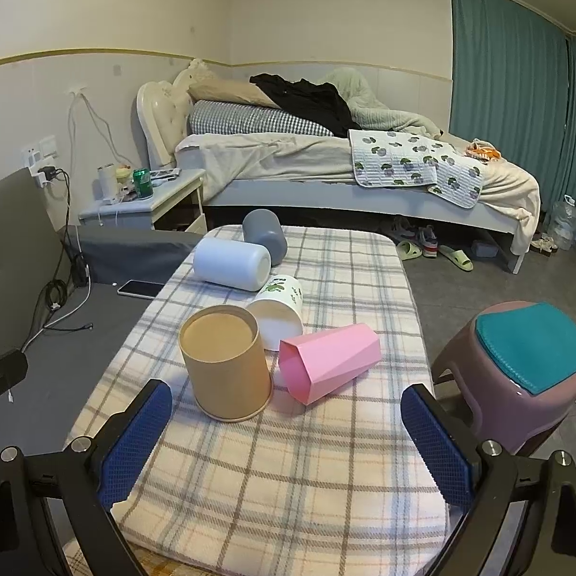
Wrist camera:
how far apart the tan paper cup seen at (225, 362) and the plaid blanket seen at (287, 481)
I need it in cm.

12

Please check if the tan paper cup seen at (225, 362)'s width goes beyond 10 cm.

No

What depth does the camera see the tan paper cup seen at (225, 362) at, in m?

0.23

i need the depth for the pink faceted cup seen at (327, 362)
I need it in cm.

26

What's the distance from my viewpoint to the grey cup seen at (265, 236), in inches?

18

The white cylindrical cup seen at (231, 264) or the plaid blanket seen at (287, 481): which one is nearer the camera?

plaid blanket

